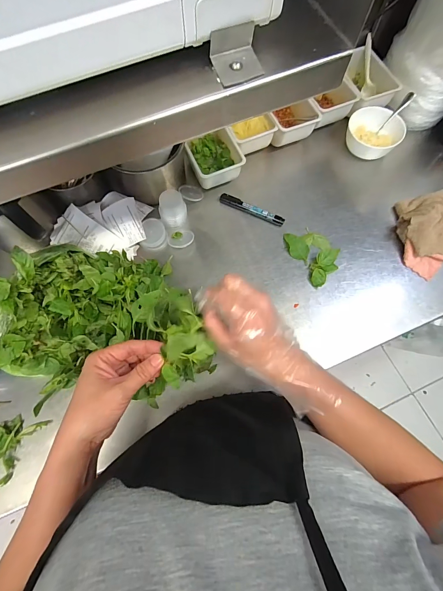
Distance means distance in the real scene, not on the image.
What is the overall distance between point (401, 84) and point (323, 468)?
28.41 inches

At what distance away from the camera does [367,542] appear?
0.181m

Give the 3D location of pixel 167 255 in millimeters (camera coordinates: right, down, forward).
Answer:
(-106, -79, 570)

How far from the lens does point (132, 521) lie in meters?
0.200

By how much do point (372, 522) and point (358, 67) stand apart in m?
0.817

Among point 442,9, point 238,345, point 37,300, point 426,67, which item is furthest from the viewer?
point 426,67

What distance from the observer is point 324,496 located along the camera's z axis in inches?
8.02

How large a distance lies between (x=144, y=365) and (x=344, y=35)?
34.4 centimetres

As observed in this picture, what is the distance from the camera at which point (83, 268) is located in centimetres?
46.3

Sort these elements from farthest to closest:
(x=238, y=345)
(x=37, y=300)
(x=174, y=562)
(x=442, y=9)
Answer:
(x=442, y=9) → (x=37, y=300) → (x=238, y=345) → (x=174, y=562)

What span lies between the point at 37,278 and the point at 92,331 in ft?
0.379

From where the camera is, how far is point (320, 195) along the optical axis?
0.600 meters

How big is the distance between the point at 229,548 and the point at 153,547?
0.154 ft

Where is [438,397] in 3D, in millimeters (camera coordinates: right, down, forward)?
(887, 416, 1285)

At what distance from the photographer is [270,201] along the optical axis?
1.950 ft

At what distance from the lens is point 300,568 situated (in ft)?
0.569

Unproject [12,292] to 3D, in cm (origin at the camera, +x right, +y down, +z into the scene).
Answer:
(-30.6, -0.5, 42.3)

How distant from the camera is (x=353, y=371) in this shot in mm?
1336

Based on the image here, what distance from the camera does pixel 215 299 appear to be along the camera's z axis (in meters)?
0.313

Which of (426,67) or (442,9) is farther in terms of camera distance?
(426,67)

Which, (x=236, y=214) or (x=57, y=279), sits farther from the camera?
(x=236, y=214)

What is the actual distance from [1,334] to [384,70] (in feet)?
2.841

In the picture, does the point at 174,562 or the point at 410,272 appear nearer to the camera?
the point at 174,562
